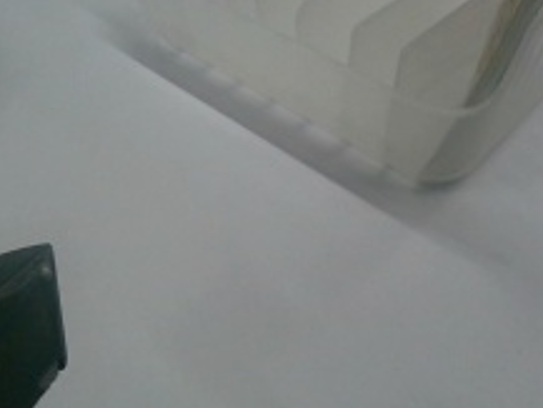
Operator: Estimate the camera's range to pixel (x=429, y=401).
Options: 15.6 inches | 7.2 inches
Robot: 7.2 inches
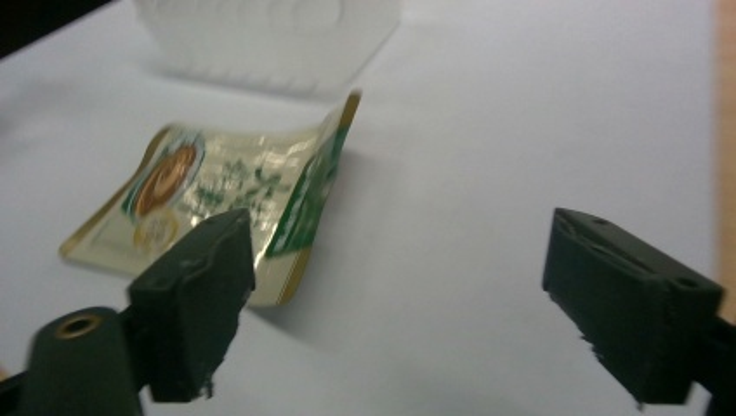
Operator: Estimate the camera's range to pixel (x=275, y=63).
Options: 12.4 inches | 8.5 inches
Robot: 12.4 inches
